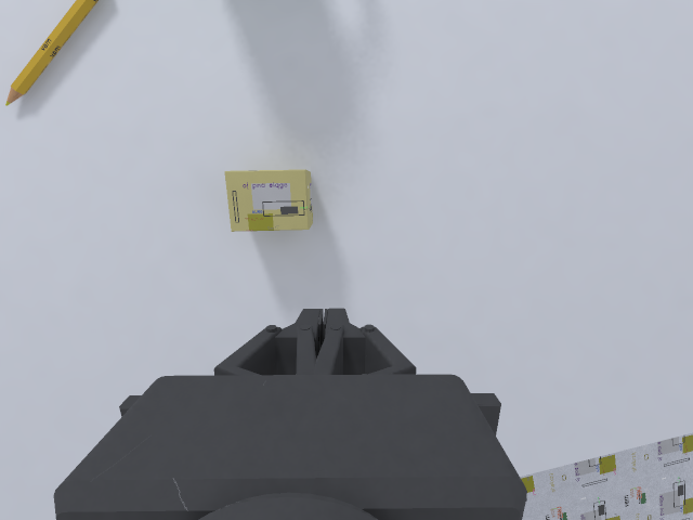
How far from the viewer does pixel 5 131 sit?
0.274 m

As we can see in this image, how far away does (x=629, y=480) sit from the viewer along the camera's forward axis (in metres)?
1.308

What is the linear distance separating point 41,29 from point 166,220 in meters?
0.181

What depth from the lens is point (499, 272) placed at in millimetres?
322

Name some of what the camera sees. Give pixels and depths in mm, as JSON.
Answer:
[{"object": "pencil", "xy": [50, 48], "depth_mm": 252}, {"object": "box", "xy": [270, 199], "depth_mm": 248}]

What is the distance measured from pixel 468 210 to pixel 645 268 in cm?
21.1

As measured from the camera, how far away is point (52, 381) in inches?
13.22

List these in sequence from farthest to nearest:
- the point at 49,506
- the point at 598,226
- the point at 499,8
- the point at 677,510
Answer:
the point at 677,510, the point at 49,506, the point at 598,226, the point at 499,8

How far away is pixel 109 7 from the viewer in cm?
25.4

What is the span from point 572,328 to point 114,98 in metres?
0.520

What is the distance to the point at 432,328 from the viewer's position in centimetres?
33.5

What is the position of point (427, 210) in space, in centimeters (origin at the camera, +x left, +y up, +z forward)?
(-8.1, 5.0, 30.3)

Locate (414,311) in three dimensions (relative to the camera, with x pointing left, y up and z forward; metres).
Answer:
(-0.074, -0.056, 0.329)

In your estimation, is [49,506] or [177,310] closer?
[177,310]

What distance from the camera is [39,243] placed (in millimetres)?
299

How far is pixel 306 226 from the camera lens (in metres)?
0.255

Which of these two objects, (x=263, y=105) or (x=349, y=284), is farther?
(x=349, y=284)

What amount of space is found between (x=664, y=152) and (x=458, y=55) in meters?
0.228
